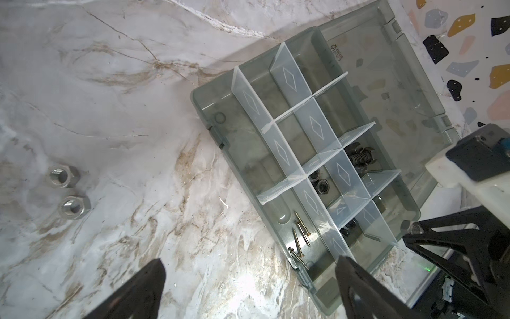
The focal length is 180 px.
The horizontal direction the silver nut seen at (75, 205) must move in the image to reach the grey organiser box seen at (339, 88) is right.
The way the grey organiser box seen at (339, 88) must go, vertically in the frame, to land at the silver nut is down.
